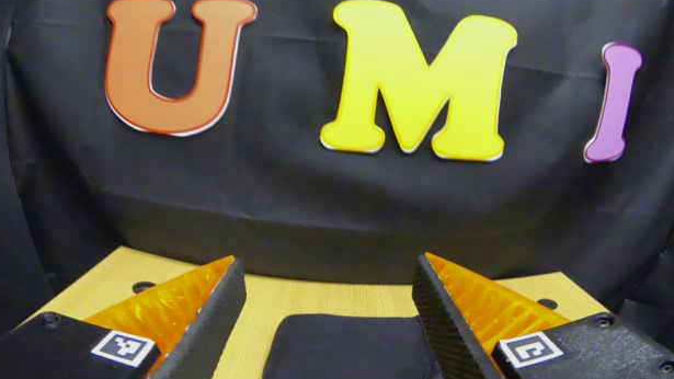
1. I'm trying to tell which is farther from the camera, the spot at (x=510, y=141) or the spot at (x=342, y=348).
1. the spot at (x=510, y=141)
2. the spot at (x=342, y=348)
1
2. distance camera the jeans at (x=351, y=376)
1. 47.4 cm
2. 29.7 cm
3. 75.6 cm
1
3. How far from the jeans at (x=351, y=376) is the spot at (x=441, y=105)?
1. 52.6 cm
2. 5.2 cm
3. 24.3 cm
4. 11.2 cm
1
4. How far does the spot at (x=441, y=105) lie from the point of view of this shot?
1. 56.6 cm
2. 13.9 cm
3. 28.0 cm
1
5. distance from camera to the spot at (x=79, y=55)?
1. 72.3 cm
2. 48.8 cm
2
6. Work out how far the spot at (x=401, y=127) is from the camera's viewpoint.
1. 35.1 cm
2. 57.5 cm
2
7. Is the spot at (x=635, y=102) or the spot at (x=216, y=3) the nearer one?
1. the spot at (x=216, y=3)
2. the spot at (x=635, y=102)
1
